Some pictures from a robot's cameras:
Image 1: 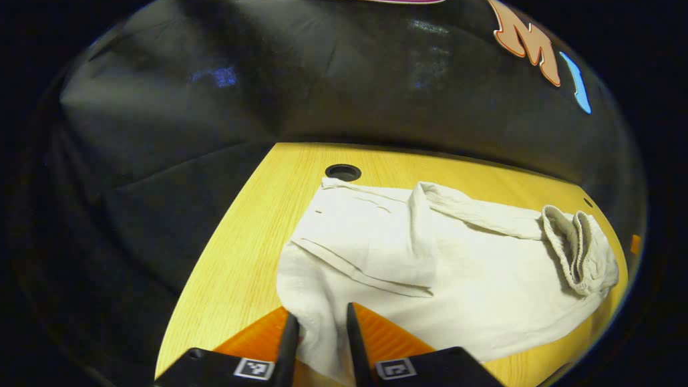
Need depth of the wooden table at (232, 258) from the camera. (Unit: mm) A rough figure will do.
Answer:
181 mm
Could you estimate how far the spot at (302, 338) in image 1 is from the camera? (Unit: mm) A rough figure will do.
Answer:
104 mm
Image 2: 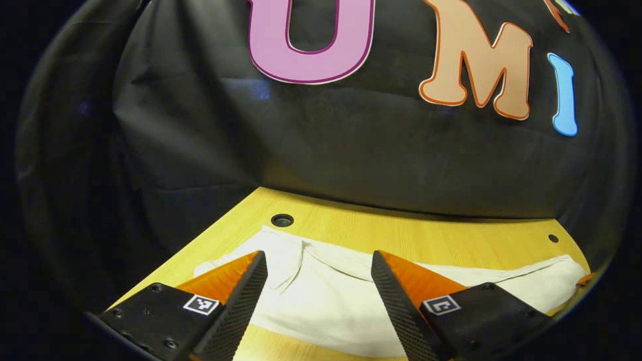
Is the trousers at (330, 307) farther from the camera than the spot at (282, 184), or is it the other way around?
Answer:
the spot at (282, 184)
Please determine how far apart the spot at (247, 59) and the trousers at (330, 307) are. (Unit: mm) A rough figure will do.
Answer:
560 mm
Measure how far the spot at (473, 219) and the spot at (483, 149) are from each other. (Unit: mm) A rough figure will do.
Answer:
252 mm
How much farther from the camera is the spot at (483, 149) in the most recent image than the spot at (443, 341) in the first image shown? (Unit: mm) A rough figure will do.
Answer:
247 mm
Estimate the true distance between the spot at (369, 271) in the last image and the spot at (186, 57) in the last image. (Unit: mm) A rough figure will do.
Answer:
695 mm
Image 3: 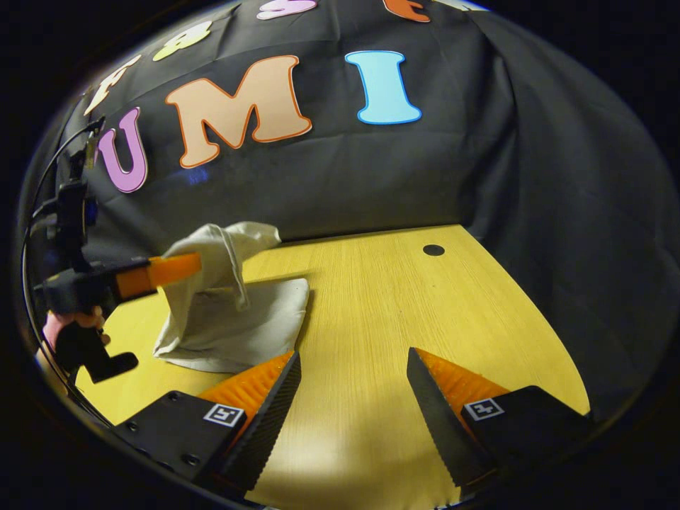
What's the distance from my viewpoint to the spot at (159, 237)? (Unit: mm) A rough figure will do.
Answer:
566 mm
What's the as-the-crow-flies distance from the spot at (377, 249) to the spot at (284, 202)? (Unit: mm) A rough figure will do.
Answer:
276 mm
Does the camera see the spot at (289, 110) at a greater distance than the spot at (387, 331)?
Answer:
yes
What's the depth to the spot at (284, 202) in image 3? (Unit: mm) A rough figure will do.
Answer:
561 mm
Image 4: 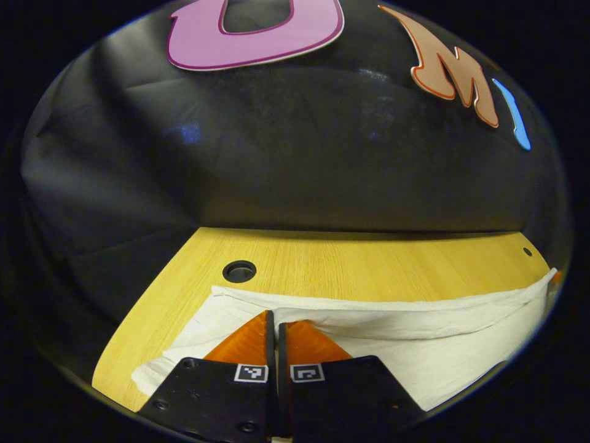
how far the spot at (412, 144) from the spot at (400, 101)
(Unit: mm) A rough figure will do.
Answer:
83 mm
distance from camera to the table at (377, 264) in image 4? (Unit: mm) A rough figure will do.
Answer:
303 mm
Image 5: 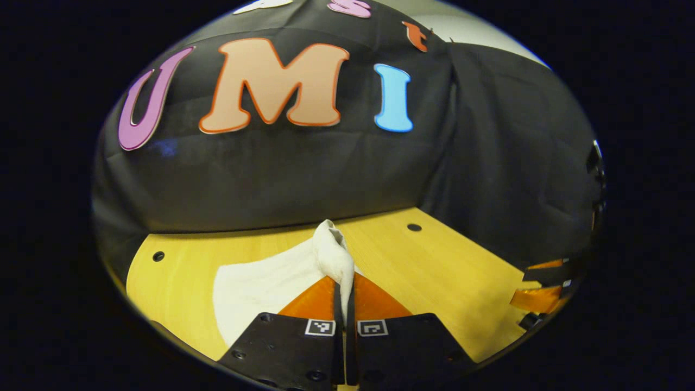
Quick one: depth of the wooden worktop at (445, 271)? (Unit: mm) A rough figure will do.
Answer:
345 mm
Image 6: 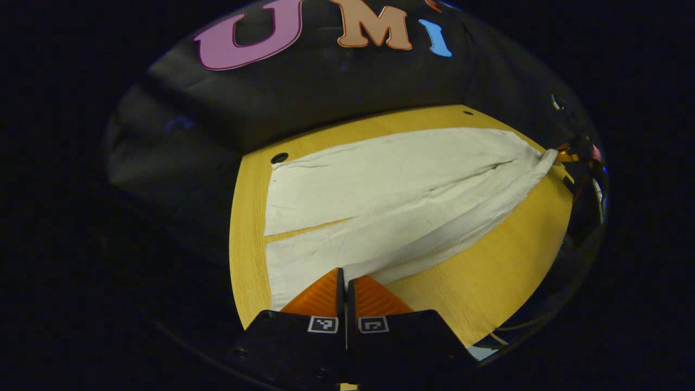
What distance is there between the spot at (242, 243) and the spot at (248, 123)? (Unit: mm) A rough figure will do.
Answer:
429 mm
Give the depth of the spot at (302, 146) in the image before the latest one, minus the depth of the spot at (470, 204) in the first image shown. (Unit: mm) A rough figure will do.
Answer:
105 mm
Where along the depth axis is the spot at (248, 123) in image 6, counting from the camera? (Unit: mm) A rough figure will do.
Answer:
440 mm
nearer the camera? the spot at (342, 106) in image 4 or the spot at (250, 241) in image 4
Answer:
the spot at (342, 106) in image 4
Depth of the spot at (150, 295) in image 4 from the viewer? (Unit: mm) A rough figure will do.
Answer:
220 mm
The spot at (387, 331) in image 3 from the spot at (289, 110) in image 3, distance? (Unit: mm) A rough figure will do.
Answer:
568 mm
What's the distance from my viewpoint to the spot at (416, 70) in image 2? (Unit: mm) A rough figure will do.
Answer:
315 mm
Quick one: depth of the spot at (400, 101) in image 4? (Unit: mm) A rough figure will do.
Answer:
210 mm
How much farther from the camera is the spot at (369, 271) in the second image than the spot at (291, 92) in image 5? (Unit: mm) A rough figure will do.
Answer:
57 mm
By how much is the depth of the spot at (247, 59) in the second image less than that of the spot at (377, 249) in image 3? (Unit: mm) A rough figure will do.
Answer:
196 mm
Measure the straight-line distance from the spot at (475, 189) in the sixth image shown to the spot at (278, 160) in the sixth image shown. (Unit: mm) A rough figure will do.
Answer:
447 mm
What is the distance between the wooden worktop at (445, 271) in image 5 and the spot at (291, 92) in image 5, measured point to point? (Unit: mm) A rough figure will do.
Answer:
587 mm
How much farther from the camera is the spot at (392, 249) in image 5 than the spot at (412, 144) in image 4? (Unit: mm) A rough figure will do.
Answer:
190 mm
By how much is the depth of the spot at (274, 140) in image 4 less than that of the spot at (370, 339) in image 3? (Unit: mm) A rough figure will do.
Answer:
66 mm
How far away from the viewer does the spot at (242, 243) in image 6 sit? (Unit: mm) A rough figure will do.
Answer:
248 mm
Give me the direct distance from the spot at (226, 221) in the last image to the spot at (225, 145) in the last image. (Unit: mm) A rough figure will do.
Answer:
337 mm
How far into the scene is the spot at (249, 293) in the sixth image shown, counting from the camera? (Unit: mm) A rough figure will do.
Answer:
178 mm
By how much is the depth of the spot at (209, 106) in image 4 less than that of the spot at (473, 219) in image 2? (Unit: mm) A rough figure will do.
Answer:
255 mm
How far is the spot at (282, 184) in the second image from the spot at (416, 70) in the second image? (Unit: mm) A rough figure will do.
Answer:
445 mm
